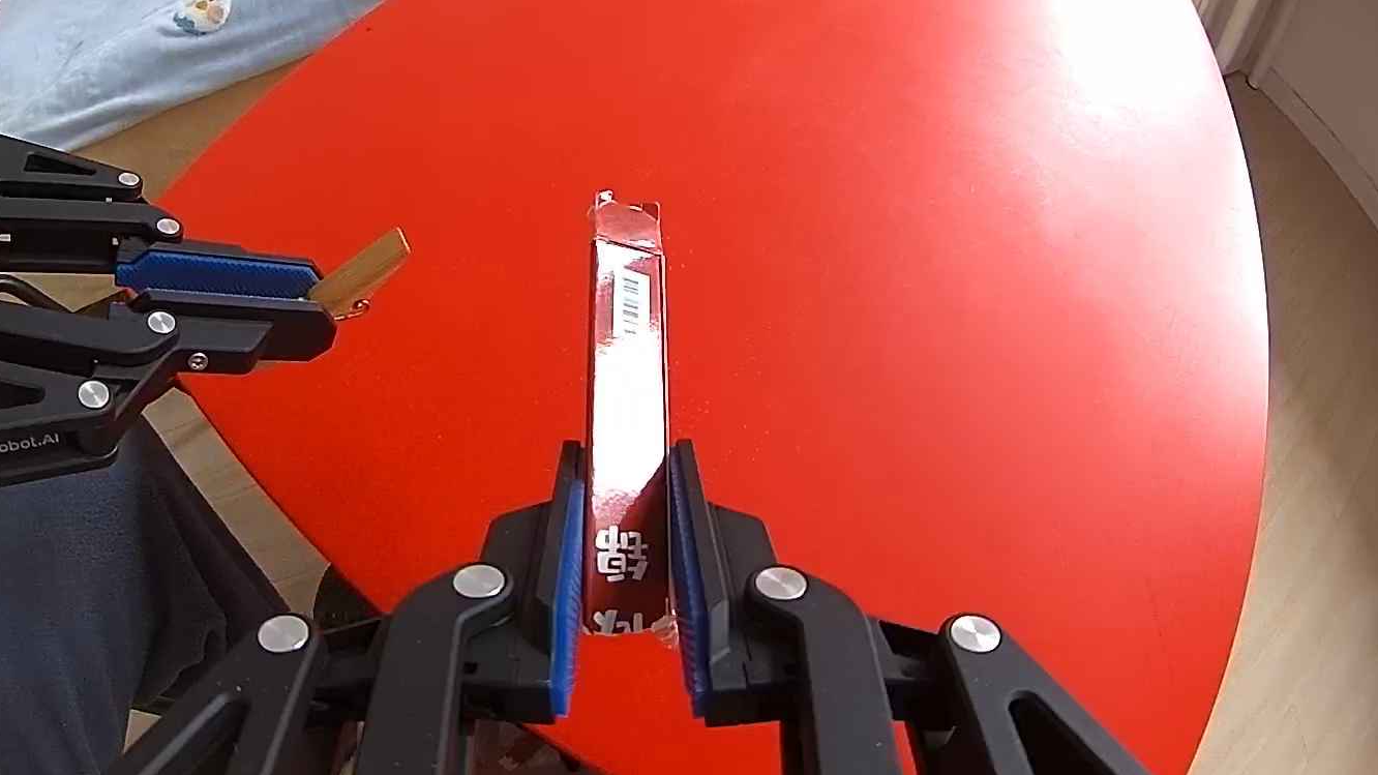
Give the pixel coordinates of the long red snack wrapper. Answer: (627, 349)
